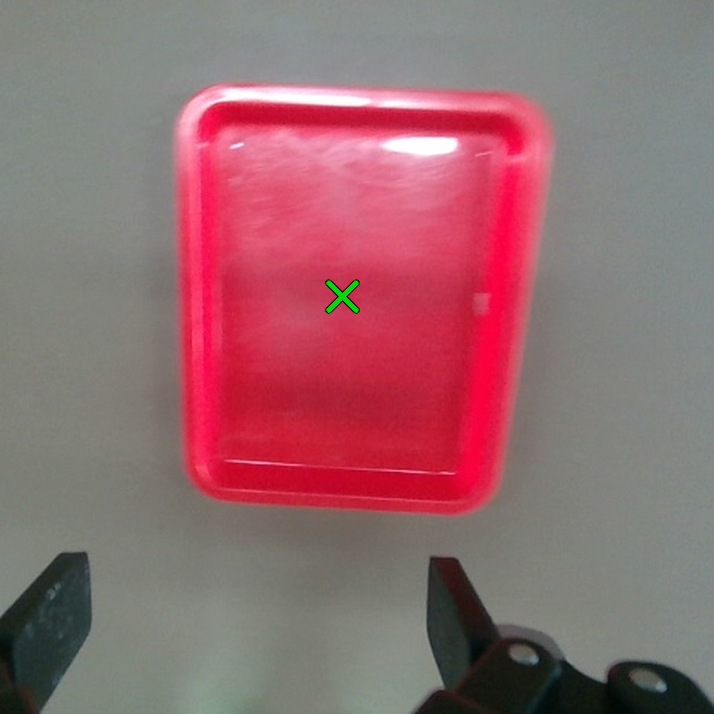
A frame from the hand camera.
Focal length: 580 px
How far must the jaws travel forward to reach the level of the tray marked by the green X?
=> Around 31.8 cm.
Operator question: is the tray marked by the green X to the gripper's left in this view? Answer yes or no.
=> No.
